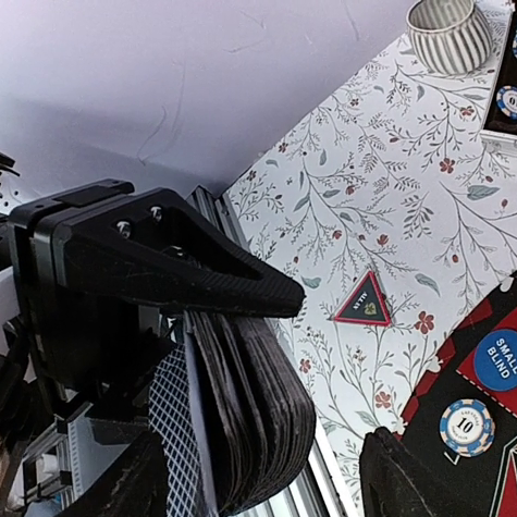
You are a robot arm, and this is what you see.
**Question:** Which border of the image, right or left, is nearer to the striped cup?
[A] right
[B] left
**Answer:** A

**Question:** Nudging the striped cup sideways with fingers on its right side in the camera's view: away from the gripper or toward the gripper?
[A] away from the gripper
[B] toward the gripper
**Answer:** B

